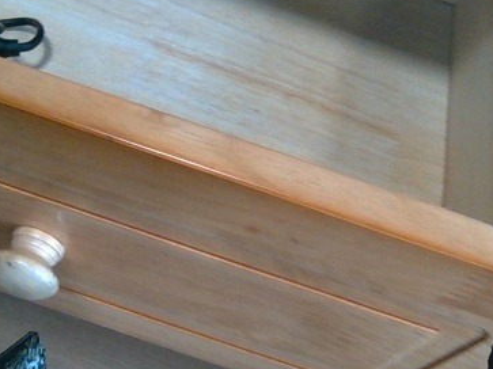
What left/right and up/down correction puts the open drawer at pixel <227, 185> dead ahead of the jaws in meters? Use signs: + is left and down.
(0.005, -0.011)
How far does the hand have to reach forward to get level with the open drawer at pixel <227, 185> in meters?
0.046
